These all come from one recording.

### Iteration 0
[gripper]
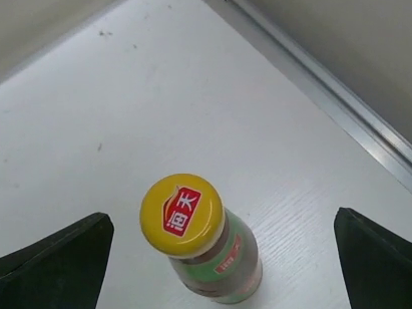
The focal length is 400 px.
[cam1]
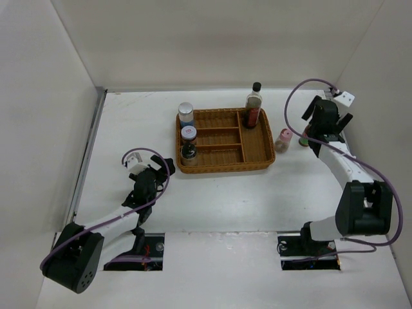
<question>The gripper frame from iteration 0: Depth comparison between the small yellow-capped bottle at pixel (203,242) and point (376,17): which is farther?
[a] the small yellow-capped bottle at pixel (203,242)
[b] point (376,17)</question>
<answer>[b] point (376,17)</answer>

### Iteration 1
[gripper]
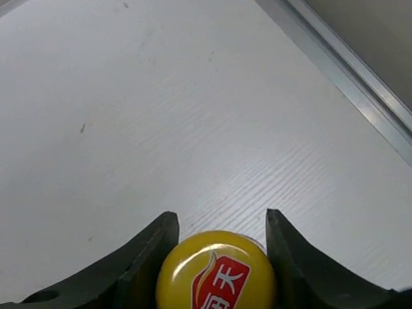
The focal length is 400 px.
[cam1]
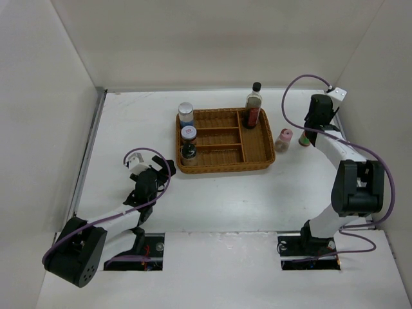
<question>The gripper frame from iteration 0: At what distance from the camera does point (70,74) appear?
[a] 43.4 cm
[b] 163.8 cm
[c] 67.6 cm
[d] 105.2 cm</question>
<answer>[a] 43.4 cm</answer>
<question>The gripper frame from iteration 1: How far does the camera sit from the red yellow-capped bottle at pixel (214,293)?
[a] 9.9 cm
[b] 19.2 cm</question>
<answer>[a] 9.9 cm</answer>
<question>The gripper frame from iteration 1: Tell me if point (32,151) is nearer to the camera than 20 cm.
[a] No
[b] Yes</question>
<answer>[a] No</answer>
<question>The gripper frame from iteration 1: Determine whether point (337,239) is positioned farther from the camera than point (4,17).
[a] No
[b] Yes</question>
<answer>[a] No</answer>
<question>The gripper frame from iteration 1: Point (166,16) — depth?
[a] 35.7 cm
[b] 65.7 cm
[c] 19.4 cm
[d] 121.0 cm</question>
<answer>[a] 35.7 cm</answer>
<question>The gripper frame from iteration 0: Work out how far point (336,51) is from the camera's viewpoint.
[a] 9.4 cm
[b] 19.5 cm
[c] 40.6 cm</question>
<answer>[c] 40.6 cm</answer>
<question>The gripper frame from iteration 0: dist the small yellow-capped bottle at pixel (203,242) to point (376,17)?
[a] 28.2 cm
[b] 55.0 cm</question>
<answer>[a] 28.2 cm</answer>
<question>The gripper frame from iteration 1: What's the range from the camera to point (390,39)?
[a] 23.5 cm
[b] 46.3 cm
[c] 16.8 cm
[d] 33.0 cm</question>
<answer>[d] 33.0 cm</answer>
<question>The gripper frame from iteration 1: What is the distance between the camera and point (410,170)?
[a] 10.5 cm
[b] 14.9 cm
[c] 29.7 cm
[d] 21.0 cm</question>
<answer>[c] 29.7 cm</answer>
